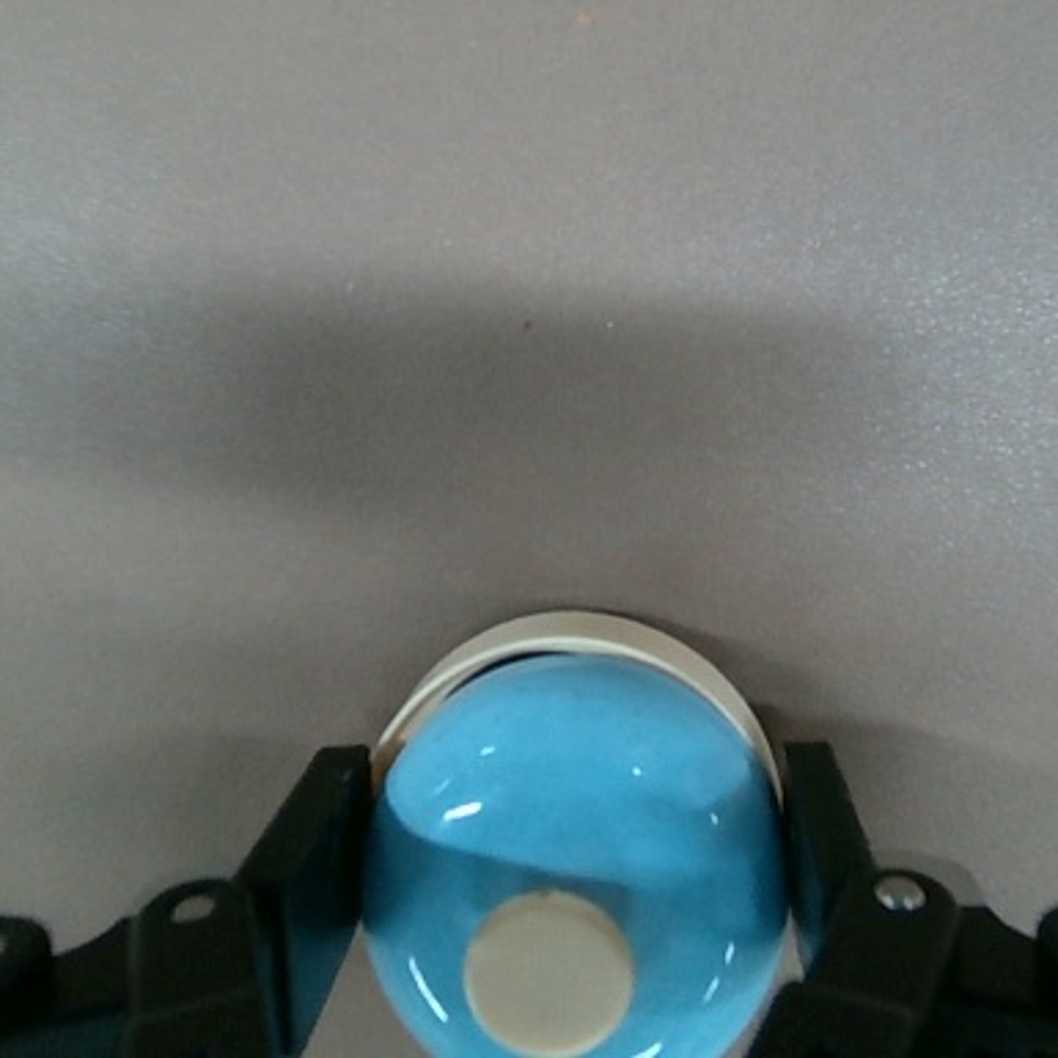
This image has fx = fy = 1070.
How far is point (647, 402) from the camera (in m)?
0.165
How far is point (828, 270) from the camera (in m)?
0.162
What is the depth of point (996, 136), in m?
0.160
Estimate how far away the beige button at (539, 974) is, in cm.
12.1
